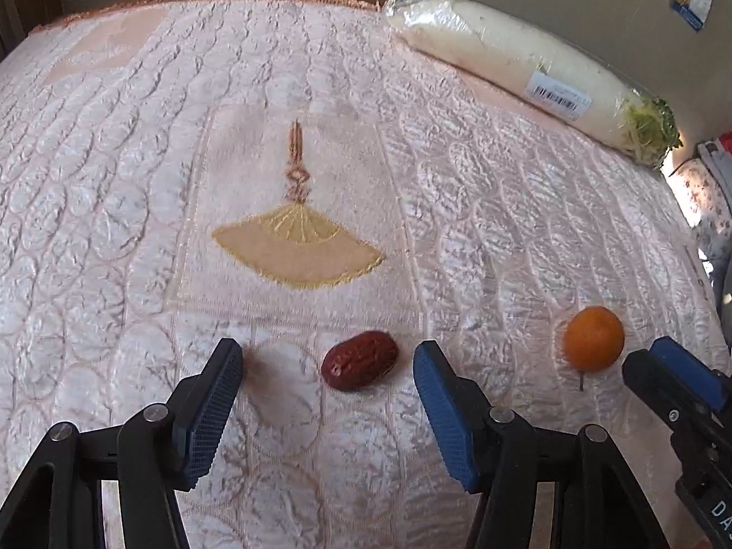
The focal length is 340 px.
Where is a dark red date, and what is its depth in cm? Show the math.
Position in the image: (359, 361)
Opposite edges: (322, 379), (397, 344)
Span in pixels = √((397 - 322)² + (379 - 344)²) = 83 px
True span ≈ 3.0 cm
Depth = focal length · true span / span in pixels = 340 · 3.0 / 83 = 12.3 cm
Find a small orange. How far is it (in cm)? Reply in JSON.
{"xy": [594, 339], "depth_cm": 11.9}
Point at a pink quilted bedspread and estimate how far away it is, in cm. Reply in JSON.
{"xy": [108, 180], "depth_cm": 15.6}
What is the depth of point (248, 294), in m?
0.14
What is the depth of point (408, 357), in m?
0.13
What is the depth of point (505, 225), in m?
0.17
